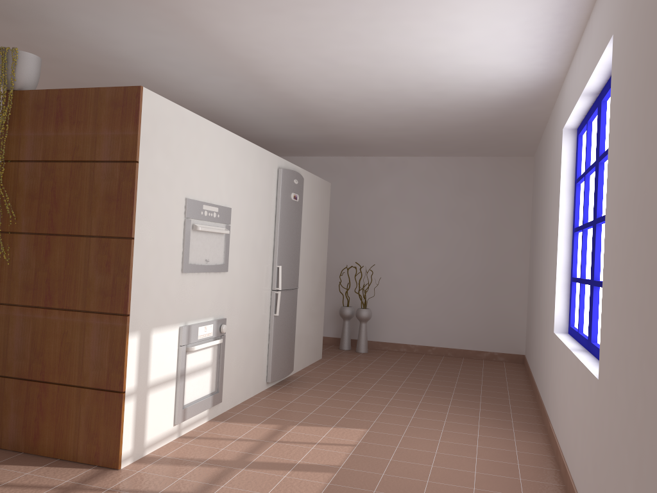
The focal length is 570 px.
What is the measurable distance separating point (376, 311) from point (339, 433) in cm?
369

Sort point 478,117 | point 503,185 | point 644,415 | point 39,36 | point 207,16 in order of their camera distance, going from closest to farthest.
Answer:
point 644,415, point 207,16, point 39,36, point 478,117, point 503,185

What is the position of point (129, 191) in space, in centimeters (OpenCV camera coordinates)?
(-104, -29, 297)

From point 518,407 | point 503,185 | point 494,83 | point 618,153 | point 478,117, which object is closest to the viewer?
point 618,153

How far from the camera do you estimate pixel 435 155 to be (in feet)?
23.3

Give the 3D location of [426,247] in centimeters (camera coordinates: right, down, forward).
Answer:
(124, 1, 722)

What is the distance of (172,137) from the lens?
329cm

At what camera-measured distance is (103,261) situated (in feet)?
9.85

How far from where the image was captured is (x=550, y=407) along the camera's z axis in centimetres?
396

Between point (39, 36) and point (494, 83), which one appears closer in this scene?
point (39, 36)

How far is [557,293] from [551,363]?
20.1 inches

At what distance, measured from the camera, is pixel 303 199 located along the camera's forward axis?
220 inches

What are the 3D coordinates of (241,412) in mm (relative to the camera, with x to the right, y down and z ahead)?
(-629, 1201, 4119)

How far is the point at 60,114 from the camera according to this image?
3108 millimetres

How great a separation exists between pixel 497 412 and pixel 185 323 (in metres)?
2.56

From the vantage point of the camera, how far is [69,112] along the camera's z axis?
3092mm

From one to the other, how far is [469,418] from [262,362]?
1717mm

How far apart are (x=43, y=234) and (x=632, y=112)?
290cm

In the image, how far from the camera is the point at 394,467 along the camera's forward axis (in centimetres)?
318

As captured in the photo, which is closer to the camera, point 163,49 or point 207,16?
point 207,16

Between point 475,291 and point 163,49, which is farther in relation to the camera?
point 475,291

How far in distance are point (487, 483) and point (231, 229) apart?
2.33 metres

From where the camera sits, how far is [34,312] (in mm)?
3113
